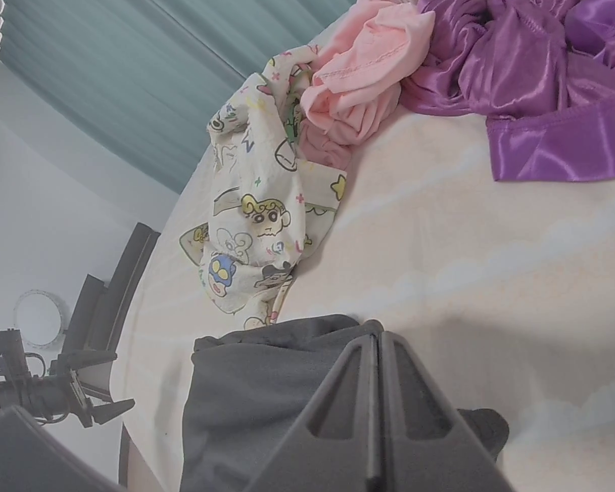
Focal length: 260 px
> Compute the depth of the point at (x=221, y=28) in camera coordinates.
That's 1.212 m.
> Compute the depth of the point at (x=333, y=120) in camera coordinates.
That's 0.222 m.
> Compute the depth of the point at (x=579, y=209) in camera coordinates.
That's 0.081 m.
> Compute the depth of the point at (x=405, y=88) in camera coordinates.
That's 0.206 m.
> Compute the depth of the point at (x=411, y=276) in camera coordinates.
That's 0.148 m.
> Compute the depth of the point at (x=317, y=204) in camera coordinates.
That's 0.229 m.
